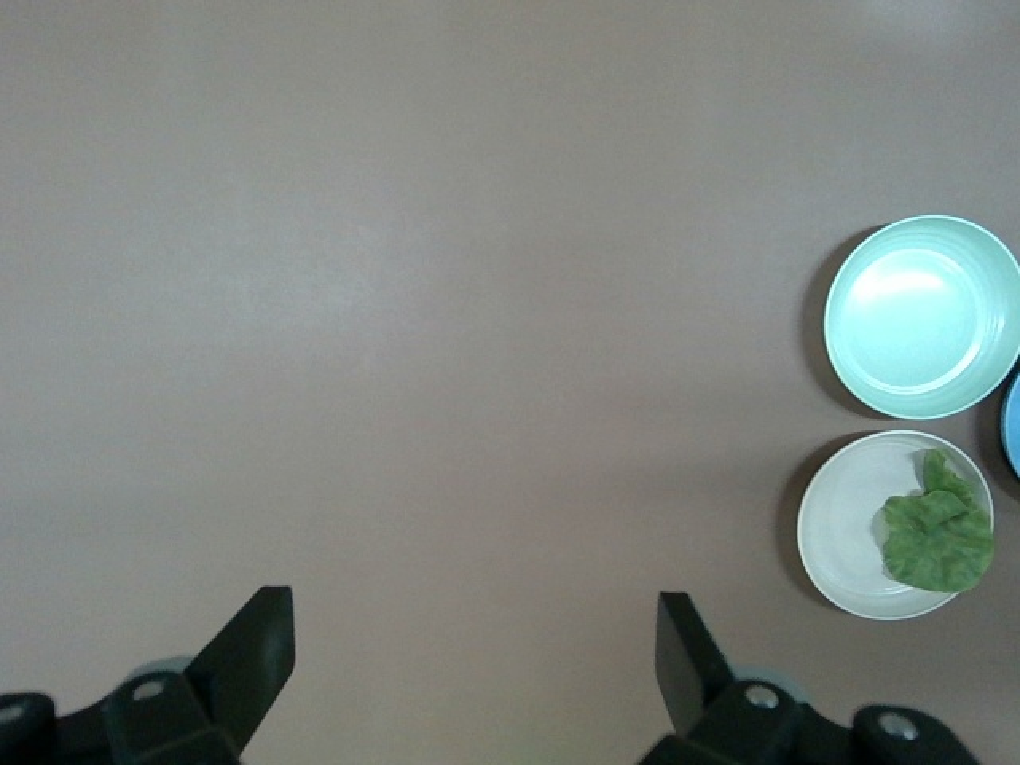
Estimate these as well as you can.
If an object at the centre and the green lettuce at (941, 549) were listed from right to left, would the green lettuce be listed after or before the centre object?
A) before
B) after
A)
To put the green lettuce at the image centre by sliding the object itself, should it move left or right?
A) right
B) left
B)
